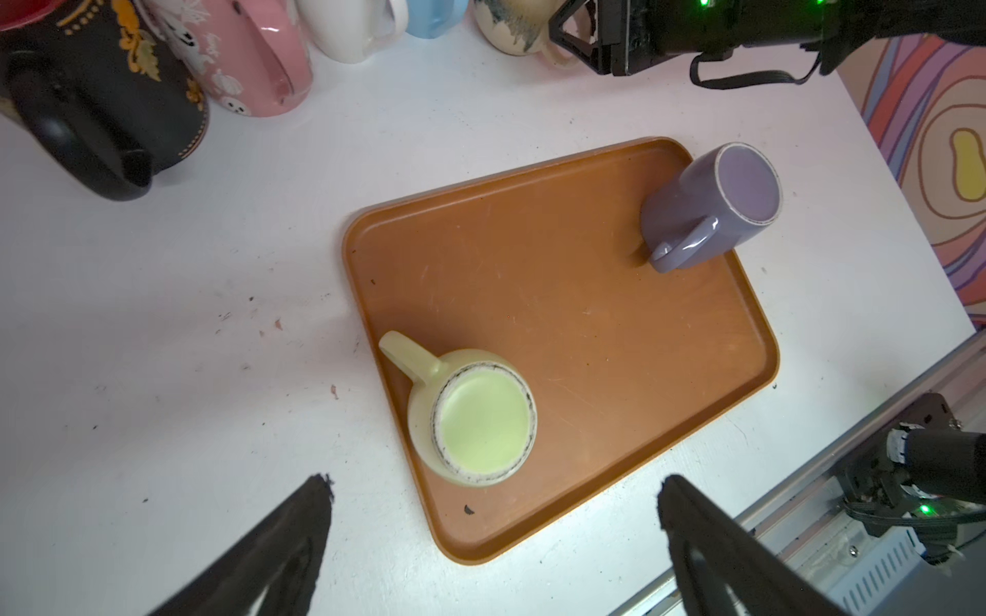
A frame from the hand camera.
Input: For the fingertips to meet the lavender mug at (717, 204), what sideways, vertical and forward/back shift is required? Measure in cm. Round it. Count left and down and forward as positive.
Output: -18, -3, 23
Input: For the fingertips to meet the blue mug at (426, 29), what sideways, vertical and forward/back shift is required? Measure in cm. Round it. Positive means left and down and forward.
Output: 7, -16, 35
Input: Which is closer to the manipulator's fingertips, the cream mug at (470, 403) or the tray at (501, 264)?
Output: cream mug
